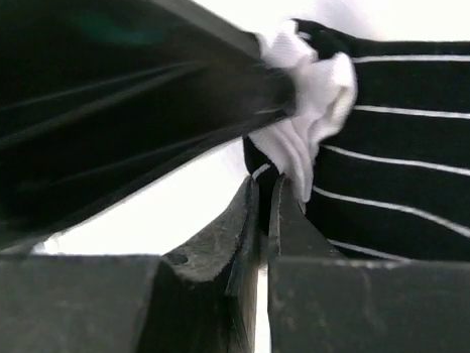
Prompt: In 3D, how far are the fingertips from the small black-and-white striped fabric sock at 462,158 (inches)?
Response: 2.7 inches

